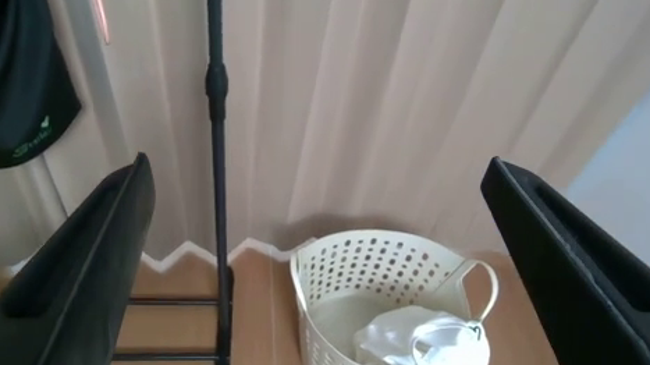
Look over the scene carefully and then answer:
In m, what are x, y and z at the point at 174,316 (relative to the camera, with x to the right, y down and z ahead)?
(-0.439, 0.393, 1.283)

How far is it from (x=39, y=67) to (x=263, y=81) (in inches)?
18.88

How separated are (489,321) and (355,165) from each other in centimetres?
69.0

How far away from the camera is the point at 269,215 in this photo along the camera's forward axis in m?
1.380

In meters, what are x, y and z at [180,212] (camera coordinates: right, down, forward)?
(-0.435, 0.090, 1.333)

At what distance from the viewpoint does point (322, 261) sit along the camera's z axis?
1.203 meters

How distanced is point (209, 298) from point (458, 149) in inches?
32.59

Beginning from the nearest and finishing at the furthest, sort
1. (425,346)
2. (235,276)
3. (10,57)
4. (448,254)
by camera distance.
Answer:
(10,57) → (425,346) → (448,254) → (235,276)

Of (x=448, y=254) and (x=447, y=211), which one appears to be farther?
(x=447, y=211)

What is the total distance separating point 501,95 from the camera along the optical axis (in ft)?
3.667

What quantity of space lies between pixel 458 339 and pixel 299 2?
773mm

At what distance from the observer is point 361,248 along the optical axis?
4.088 feet

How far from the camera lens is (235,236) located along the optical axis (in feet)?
4.701

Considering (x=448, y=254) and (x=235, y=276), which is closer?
(x=448, y=254)

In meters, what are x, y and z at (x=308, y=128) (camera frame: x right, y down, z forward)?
(-0.041, -0.130, 1.110)

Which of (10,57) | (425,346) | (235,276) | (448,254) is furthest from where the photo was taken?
(235,276)

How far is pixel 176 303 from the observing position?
4.291ft

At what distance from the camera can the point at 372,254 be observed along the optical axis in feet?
4.155

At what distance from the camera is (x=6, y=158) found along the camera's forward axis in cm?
76.4

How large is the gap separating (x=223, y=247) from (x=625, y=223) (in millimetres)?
1011

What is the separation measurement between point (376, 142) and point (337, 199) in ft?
0.801

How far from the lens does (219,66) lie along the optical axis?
2.136 feet
